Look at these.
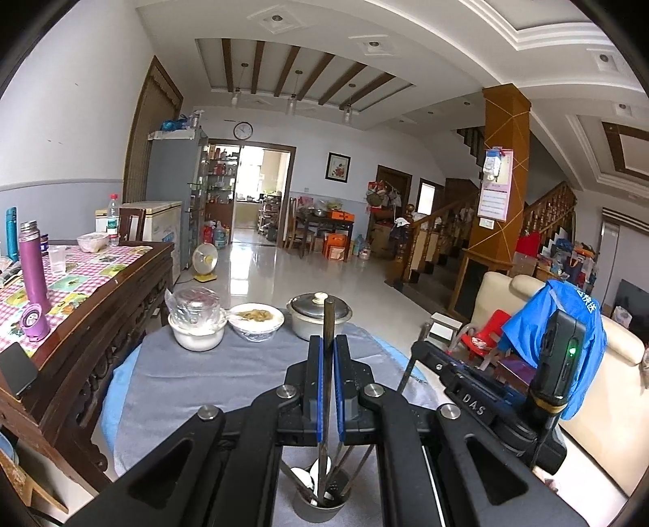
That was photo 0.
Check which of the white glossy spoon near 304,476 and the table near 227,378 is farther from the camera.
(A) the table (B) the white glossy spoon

A

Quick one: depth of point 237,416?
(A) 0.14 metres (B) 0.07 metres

B

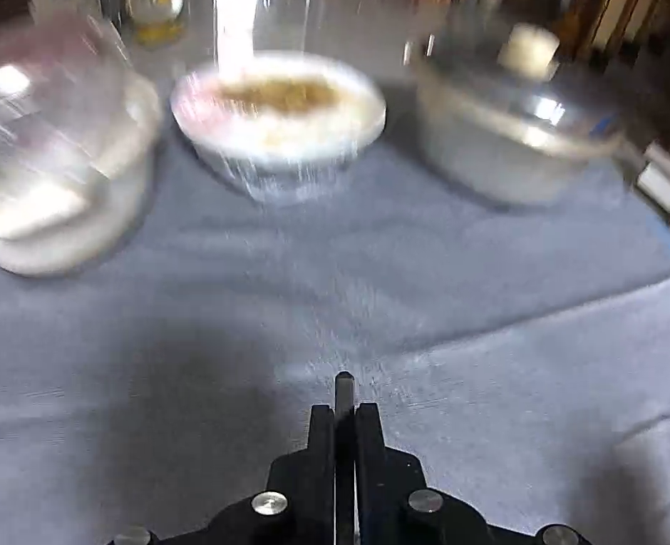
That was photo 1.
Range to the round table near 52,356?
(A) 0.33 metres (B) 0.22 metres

B

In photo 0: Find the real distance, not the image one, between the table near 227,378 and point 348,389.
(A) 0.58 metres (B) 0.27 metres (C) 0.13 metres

A

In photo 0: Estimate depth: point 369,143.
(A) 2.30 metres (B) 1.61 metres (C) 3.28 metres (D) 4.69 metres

D

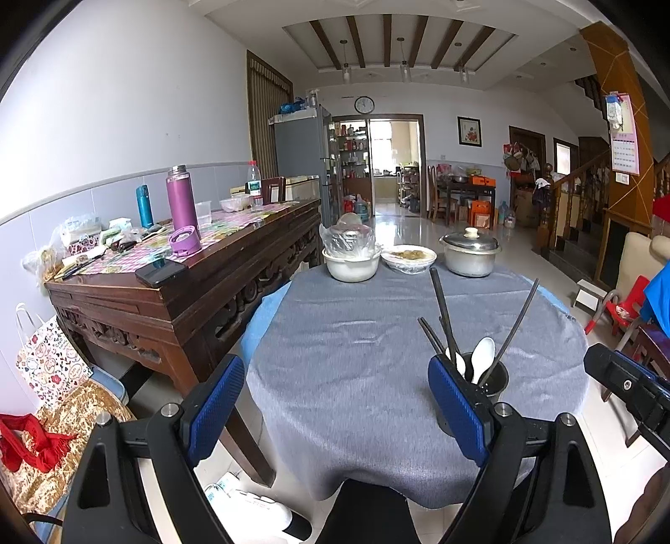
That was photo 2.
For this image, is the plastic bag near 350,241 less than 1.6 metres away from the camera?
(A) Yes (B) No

A

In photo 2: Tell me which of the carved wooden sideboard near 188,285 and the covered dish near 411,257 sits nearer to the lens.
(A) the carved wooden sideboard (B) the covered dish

A

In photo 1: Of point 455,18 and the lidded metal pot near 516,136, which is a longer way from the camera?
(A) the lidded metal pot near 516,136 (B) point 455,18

B

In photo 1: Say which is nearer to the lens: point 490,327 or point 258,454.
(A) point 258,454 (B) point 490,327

A

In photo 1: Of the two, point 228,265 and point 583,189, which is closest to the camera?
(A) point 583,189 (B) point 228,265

B

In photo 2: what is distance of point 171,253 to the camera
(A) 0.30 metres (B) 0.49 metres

B

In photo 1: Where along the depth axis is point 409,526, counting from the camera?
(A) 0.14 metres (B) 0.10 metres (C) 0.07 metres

C

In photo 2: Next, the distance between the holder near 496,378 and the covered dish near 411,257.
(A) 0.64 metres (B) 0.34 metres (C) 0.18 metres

A

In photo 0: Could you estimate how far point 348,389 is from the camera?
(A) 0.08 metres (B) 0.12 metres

A

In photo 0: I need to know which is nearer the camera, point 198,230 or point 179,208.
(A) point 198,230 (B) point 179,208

B

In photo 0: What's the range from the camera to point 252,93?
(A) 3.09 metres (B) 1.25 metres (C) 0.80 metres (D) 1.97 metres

A

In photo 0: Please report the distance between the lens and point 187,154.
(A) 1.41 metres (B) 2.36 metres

B

